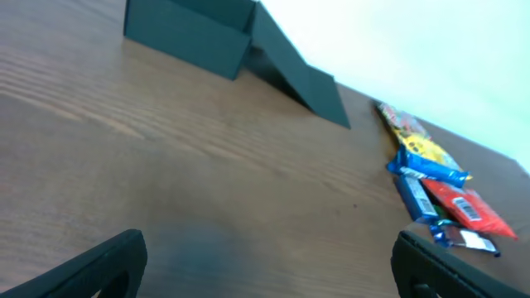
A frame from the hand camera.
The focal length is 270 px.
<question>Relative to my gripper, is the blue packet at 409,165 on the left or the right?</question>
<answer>right</answer>
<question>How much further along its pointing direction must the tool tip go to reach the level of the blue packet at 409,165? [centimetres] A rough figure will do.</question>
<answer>33</answer>
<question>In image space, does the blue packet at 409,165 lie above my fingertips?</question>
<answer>yes</answer>
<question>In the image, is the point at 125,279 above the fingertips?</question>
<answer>no</answer>
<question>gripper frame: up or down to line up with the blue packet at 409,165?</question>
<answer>down</answer>
